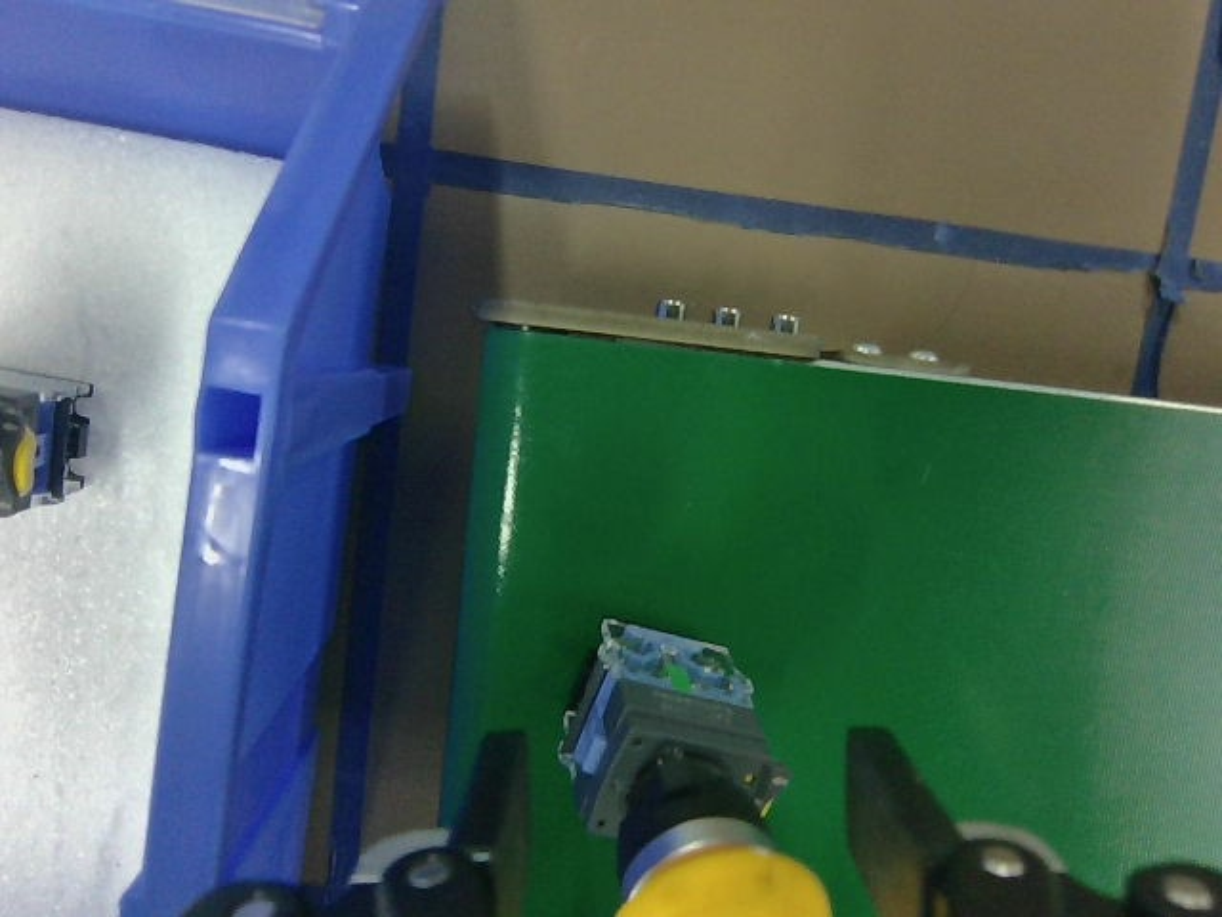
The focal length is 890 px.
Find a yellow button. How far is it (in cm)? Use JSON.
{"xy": [728, 879], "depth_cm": 13.6}
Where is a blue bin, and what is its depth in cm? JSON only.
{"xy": [291, 81], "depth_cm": 21.3}
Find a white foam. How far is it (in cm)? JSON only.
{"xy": [125, 228], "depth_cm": 24.2}
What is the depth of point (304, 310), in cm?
14.7
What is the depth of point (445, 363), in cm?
28.4
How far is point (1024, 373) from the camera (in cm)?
30.0
